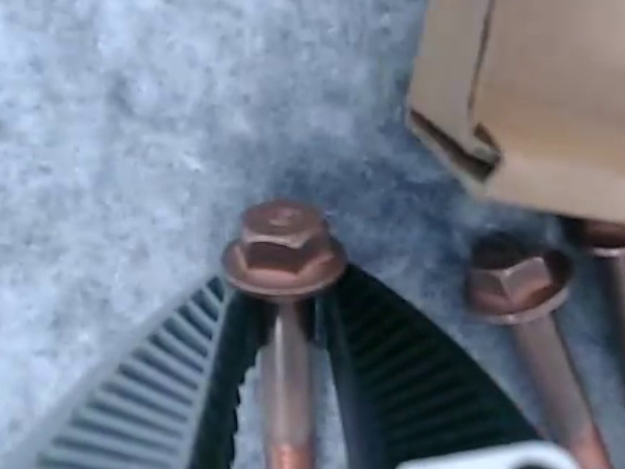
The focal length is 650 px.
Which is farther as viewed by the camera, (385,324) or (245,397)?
(245,397)

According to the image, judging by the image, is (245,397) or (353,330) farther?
(245,397)

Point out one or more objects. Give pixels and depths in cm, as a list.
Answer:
- bolt (284,262): 10.3 cm

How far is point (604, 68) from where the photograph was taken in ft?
0.370

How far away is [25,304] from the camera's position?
0.120m

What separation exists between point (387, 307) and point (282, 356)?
0.020m

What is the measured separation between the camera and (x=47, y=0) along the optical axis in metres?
0.105

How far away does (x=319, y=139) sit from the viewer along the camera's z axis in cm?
11.4

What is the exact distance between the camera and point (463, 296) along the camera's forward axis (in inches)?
4.83

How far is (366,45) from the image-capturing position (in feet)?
0.359

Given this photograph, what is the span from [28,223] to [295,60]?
54 mm

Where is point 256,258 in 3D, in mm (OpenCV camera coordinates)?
(-9, 4, 104)

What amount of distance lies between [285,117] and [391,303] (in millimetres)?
37

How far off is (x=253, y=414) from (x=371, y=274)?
37 millimetres

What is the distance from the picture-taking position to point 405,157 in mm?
116

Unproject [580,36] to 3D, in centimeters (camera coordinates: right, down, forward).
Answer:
(4.7, -3.4, 11.1)

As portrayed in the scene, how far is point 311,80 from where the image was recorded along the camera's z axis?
0.111m
